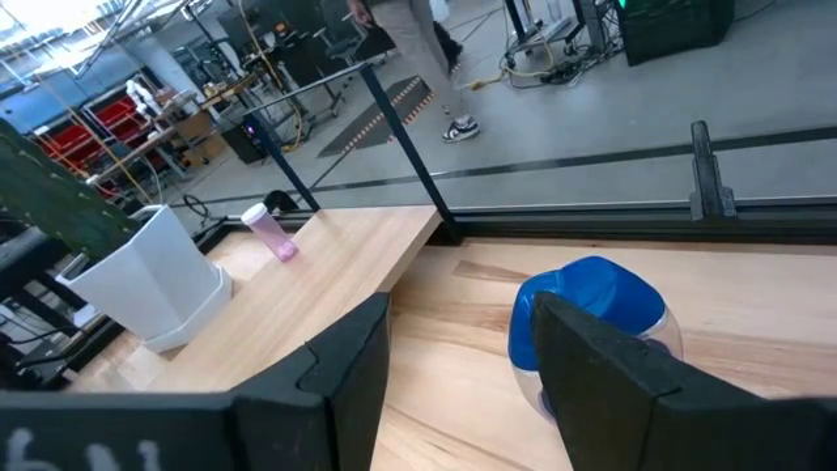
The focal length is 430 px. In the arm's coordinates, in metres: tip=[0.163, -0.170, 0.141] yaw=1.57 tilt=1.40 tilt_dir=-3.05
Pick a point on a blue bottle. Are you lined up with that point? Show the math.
Blue bottle: at (594, 283)
Where the gripper would land, going straight down: below the image
Error right in the image ~ 0.036 m
Error up in the image ~ 0.054 m
Image right, in the arm's axes = (cos(yaw), sin(yaw)) = (cos(1.57), sin(1.57)) = (0.001, 1.000)
Image up, in the arm's axes = (-sin(yaw), cos(yaw)) = (-1.000, 0.001)
Move = error right * image right + error up * image up = 0.036 * (0.001, 1.000) + 0.054 * (-1.000, 0.001) = (-0.054, 0.036) m
Goal = tip + move = (0.163, -0.170) + (-0.054, 0.036) = (0.109, -0.134) m
Distance to move = sqrt((-0.054)**2 + 0.036**2) = 0.065 m
Lined up (within 0.02 m)? 0.065 >= 0.02, so no
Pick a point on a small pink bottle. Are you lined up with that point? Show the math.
Small pink bottle: at (256, 217)
Where the gripper would land, going straight down: below the image
Error right in the image ~ -0.218 m
Error up in the image ~ 0.286 m
Image right, in the arm's axes = (cos(yaw), sin(yaw)) = (cos(1.57), sin(1.57)) = (0.001, 1.000)
Image up, in the arm's axes = (-sin(yaw), cos(yaw)) = (-1.000, 0.001)
Move = error right * image right + error up * image up = -0.218 * (0.001, 1.000) + 0.286 * (-1.000, 0.001) = (-0.286, -0.218) m
Goal = tip + move = (0.163, -0.170) + (-0.286, -0.218) = (-0.123, -0.388) m
Distance to move = sqrt((-0.286)**2 + (-0.218)**2) = 0.360 m
Lined up (within 0.02 m)? 0.360 >= 0.02, so no
